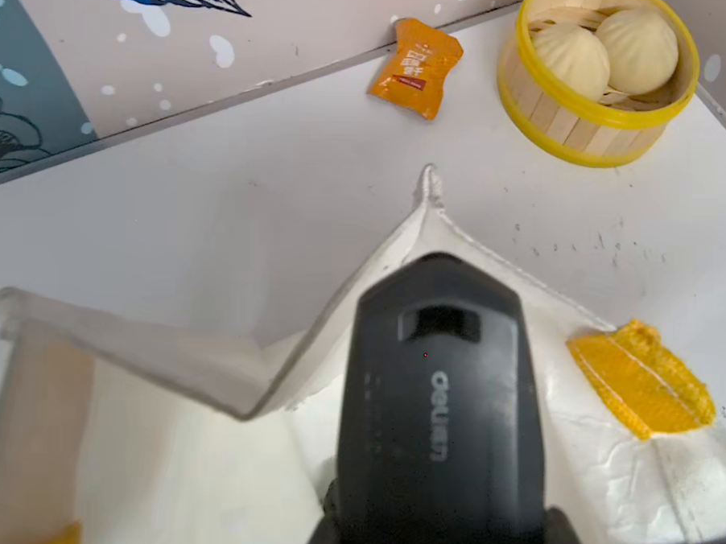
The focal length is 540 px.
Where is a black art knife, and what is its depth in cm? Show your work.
Pixel: (436, 416)
Edges: (337, 486), (542, 486)
Span in pixels = 542 - 337 = 205 px
True span ~ 3.1 cm
Distance = focal length * true span / span in pixels = 540 * 3.1 / 205 = 8.2 cm
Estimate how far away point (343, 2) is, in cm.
48.3
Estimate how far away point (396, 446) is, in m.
0.079
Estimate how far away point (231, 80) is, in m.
0.470
